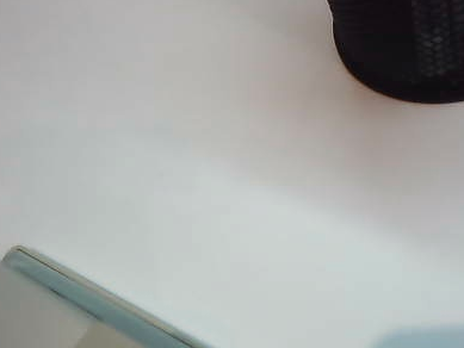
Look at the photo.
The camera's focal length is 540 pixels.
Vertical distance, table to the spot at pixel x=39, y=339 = 1.6 inches
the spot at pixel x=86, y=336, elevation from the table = 1.7 inches
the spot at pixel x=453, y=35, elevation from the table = 0.7 inches
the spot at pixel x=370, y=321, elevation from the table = 0.0 inches
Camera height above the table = 5.8 inches
